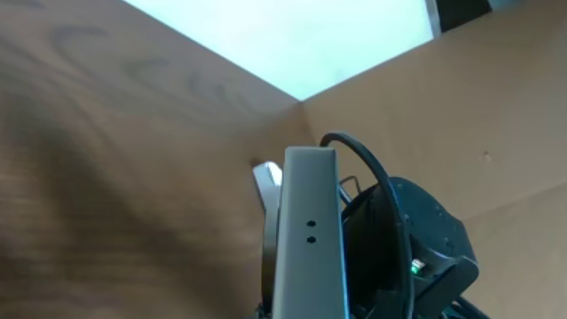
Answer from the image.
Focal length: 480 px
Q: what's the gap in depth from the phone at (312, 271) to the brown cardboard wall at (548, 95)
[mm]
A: ~896 mm.
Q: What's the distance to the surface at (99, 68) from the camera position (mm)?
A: ~515 mm.
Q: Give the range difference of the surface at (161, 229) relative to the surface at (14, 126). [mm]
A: ~117 mm.
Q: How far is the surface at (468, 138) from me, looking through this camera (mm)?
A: ~1039 mm.
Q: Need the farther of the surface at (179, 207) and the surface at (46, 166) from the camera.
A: The surface at (179, 207).
